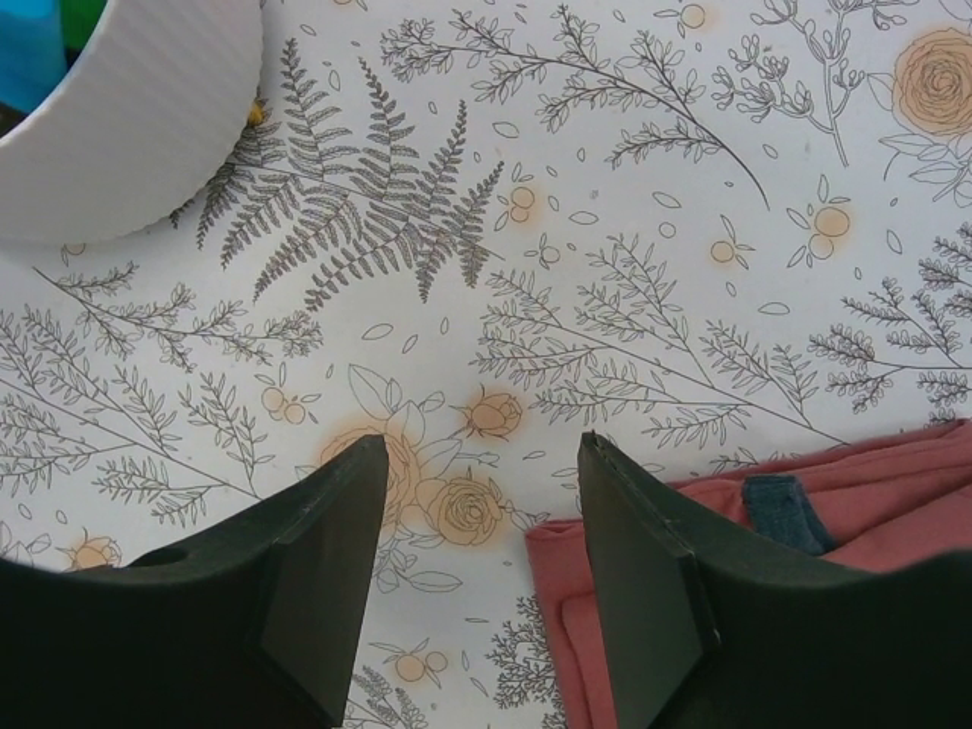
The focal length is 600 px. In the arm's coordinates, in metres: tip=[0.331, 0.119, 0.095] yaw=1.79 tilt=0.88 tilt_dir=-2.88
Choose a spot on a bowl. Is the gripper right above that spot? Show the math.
Bowl: pixel (143, 120)
Where the gripper would land: (493, 422)
Offset right in the image ≈ -0.095 m
Offset up in the image ≈ 0.089 m
Image right, in the arm's axes = (cos(yaw), sin(yaw)) = (cos(1.79), sin(1.79)) = (-0.217, 0.976)
Image up, in the arm's axes = (-sin(yaw), cos(yaw)) = (-0.976, -0.217)
Move = offset right × image right + offset up × image up = -0.095 × (-0.217, 0.976) + 0.089 × (-0.976, -0.217) = (-0.066, -0.112) m
Target = tip + move = (0.331, 0.119) + (-0.066, -0.112) = (0.265, 0.007) m
Length of the move = √((-0.066)² + (-0.112)²) = 0.130 m
Lined up (within 0.02 m)? 0.130 ≥ 0.02, so no
